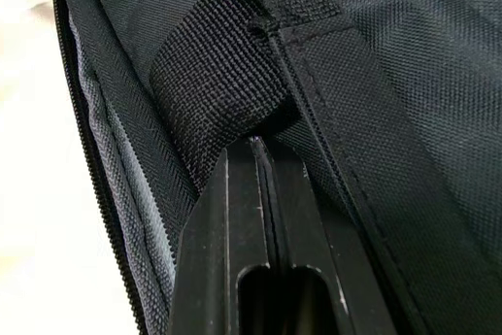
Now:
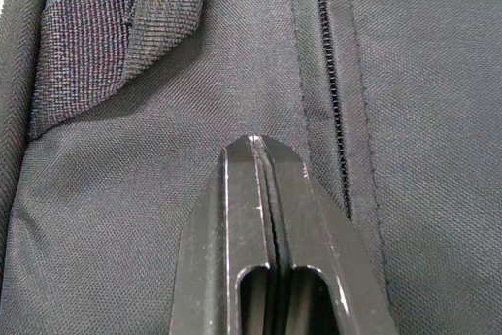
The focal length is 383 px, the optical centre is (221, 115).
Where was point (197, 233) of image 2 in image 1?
on the gripper
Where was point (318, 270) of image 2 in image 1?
on the gripper
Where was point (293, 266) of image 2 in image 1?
on the gripper
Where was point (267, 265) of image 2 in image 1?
on the gripper
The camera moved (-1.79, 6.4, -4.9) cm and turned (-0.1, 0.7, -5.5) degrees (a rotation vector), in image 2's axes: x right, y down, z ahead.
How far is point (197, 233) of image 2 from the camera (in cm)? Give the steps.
Match in image 1: it moves with the camera, so can't triangulate
Depth ≈ 6.5 cm
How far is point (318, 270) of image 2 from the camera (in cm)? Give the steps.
Match in image 1: it moves with the camera, so can't triangulate
Depth ≈ 5.8 cm
